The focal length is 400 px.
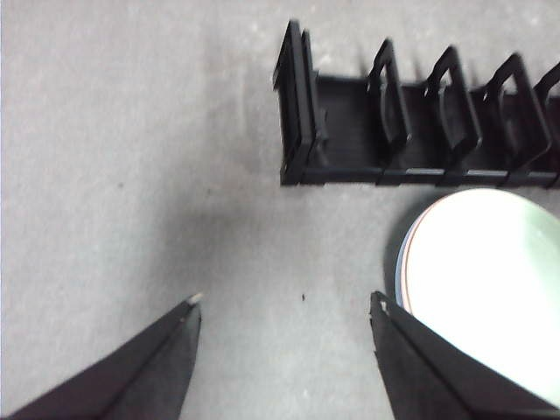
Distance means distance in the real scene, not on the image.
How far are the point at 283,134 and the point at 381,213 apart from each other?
12.1 centimetres

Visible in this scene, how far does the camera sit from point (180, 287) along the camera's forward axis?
31.8 centimetres

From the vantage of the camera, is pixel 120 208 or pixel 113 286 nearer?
pixel 113 286

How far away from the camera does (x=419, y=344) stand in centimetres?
8.8

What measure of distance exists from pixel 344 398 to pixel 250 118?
0.262 metres

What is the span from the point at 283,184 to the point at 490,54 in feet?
1.083

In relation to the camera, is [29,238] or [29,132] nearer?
[29,238]

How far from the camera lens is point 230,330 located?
314 millimetres

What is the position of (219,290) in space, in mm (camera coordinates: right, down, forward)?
(-55, 65, 323)

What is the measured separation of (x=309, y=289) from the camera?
339mm

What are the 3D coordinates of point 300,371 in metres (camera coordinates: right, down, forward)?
(0.011, 0.127, 0.313)

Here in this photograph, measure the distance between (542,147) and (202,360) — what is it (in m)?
0.339

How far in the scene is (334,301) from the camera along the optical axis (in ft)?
1.114

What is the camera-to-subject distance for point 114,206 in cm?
33.0

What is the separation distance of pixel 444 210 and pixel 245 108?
0.702 ft

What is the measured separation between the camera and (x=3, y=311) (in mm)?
287

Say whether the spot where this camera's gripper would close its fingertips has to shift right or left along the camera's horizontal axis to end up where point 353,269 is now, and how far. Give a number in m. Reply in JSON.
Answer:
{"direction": "right", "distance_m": 0.058}

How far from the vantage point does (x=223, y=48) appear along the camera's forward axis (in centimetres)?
41.3

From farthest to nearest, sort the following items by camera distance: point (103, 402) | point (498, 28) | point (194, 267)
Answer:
point (498, 28)
point (194, 267)
point (103, 402)

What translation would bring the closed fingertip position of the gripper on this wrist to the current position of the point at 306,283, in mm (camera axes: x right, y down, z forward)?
(16, 33, 217)

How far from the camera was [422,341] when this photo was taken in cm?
8.9

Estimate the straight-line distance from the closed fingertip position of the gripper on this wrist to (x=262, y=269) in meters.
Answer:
0.216

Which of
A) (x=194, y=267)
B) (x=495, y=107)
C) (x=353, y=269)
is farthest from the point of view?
(x=495, y=107)

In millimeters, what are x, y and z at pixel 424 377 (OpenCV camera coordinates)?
(29, 35, 83)

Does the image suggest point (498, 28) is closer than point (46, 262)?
No

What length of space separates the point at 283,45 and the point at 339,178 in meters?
0.133

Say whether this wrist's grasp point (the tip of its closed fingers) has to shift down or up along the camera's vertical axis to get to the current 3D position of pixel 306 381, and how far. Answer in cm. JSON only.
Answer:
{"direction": "down", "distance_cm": 10.4}
